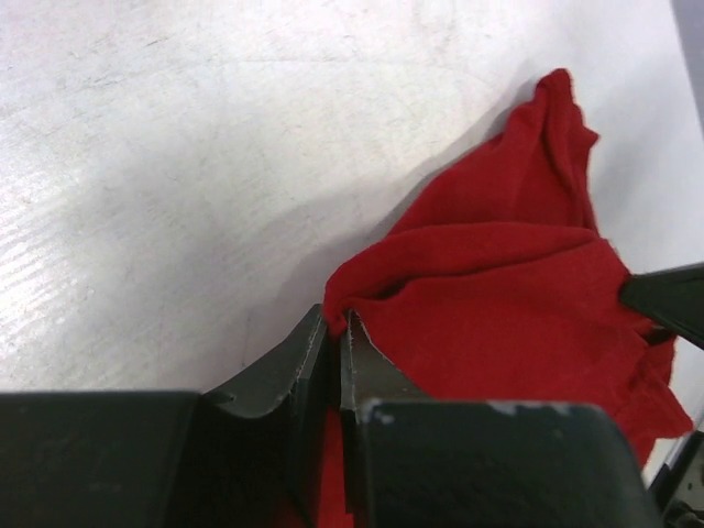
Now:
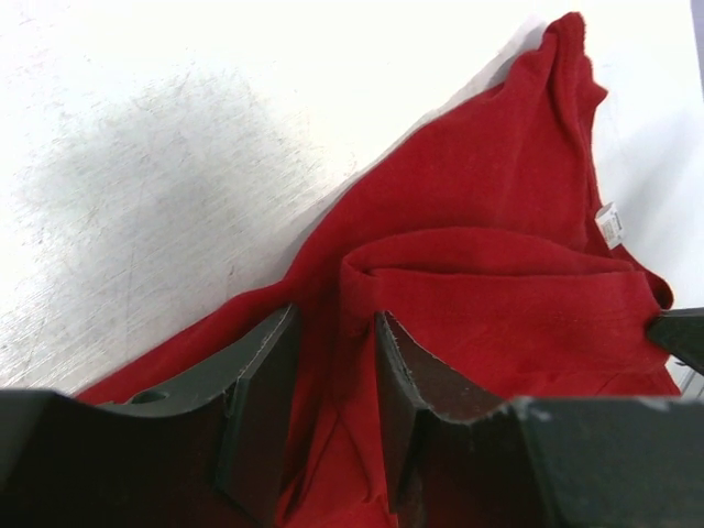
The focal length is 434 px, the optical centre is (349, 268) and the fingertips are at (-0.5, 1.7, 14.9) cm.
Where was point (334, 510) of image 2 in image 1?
out of view
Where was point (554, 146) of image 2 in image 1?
[550, 190]
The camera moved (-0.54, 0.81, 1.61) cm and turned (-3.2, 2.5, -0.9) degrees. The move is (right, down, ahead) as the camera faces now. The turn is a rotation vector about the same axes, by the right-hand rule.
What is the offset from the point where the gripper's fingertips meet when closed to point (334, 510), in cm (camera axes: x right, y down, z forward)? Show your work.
Same point in image 1: out of view, so can't triangulate
Depth by eye ~ 15.9 cm
Right of the camera = (x - centre x) * depth / focal length = (334 - 349) * 15.9 / 434 = -0.5 cm
Down from the camera = (y - centre y) * depth / focal length = (510 - 268) * 15.9 / 434 = 8.9 cm
From the fingertips = (right, down, depth) - fingertips = (-0.5, 8.9, 15.9) - (-0.5, 1.7, 14.9) = (0.0, 7.2, 1.0) cm
Between the fingers? no
